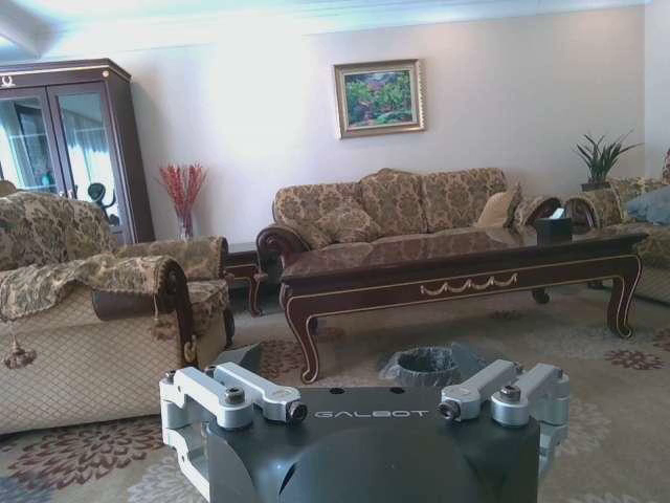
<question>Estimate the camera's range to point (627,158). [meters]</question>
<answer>approx. 4.00 m</answer>
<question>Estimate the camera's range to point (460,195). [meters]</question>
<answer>approx. 3.58 m</answer>
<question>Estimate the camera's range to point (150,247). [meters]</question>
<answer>approx. 2.32 m</answer>
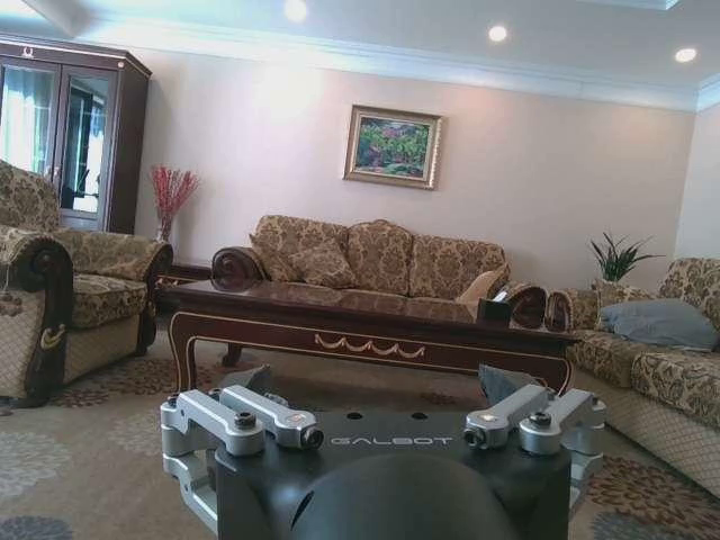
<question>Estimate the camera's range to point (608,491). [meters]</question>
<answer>approx. 1.55 m</answer>
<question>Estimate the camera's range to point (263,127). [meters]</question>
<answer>approx. 3.83 m</answer>
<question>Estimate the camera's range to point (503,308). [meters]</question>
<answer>approx. 1.98 m</answer>
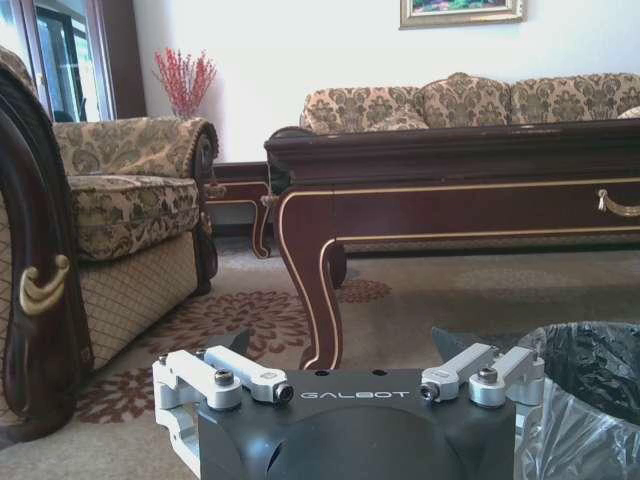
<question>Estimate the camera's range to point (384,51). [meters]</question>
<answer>approx. 2.64 m</answer>
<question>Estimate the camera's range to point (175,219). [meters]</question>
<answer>approx. 1.10 m</answer>
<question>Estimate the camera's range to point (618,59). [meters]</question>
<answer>approx. 2.55 m</answer>
